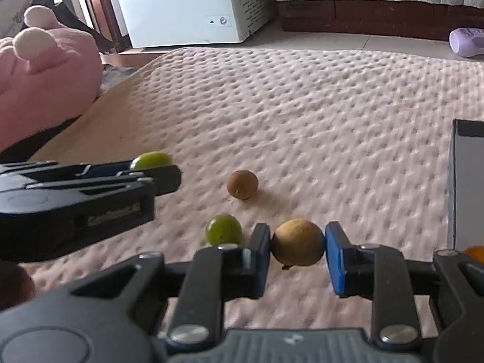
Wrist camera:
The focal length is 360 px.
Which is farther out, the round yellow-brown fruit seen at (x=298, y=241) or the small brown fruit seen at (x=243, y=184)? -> the small brown fruit
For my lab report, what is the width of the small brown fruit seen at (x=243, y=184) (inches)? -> 1.0 inches
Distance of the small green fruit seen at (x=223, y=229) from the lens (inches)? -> 9.7 inches
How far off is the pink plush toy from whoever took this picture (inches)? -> 15.3 inches
